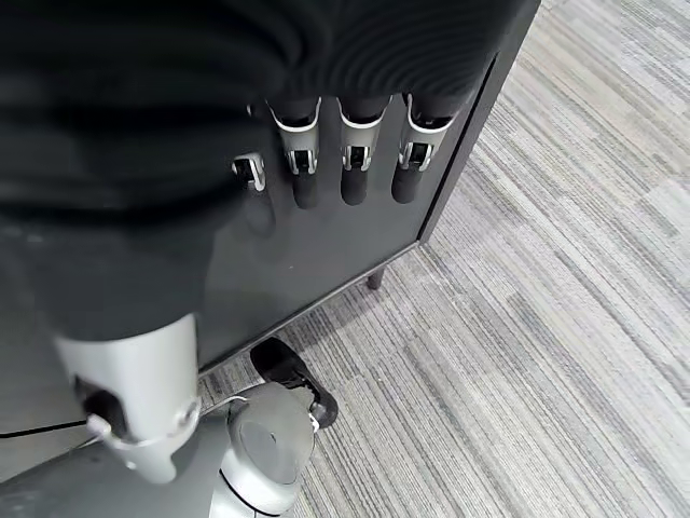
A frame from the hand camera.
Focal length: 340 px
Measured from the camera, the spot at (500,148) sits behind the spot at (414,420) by 159mm.
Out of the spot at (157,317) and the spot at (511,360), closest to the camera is the spot at (157,317).
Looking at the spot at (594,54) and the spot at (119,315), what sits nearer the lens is the spot at (119,315).
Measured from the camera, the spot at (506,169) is 687mm away.
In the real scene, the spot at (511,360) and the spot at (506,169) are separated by 378mm, point to point.
